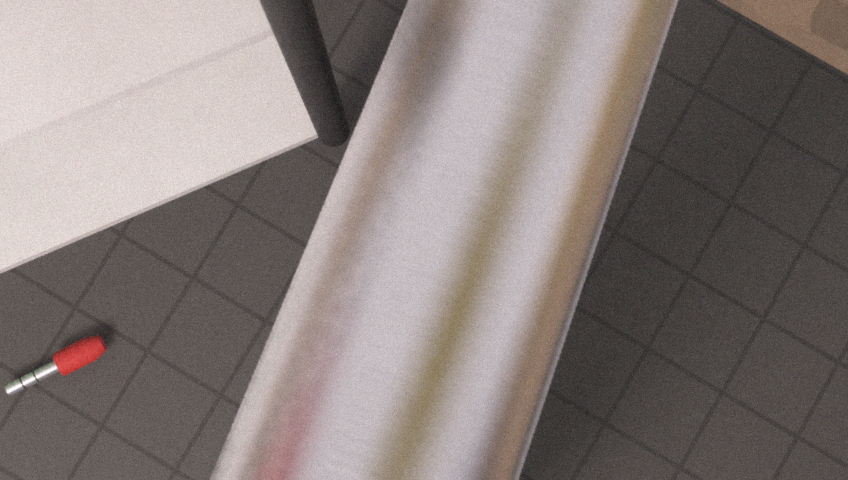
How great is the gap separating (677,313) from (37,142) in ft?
1.148

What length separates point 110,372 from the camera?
628 mm

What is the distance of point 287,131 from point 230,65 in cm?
4.7

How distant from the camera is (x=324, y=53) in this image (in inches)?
18.81

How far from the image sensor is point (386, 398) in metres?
0.257

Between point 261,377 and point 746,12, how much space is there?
1288 mm

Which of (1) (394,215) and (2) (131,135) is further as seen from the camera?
(2) (131,135)

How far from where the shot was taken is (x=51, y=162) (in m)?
0.631

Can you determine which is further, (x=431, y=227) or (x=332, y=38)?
(x=332, y=38)

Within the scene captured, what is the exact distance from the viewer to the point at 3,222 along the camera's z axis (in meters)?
0.627

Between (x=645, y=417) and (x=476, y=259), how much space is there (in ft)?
1.261

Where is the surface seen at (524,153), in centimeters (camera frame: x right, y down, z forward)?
(2.3, -2.0, 27.6)

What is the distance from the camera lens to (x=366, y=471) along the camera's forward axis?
0.828 ft

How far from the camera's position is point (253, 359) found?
629 millimetres

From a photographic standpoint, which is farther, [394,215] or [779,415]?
[779,415]

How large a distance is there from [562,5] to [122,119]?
0.396 m

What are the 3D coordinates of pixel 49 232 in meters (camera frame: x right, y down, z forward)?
(-0.196, -0.004, 0.627)

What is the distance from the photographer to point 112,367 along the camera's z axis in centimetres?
62.8

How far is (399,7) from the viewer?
2.134ft

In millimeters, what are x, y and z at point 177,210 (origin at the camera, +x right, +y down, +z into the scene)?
(-131, -16, 638)

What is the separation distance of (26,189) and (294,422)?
1.369 feet
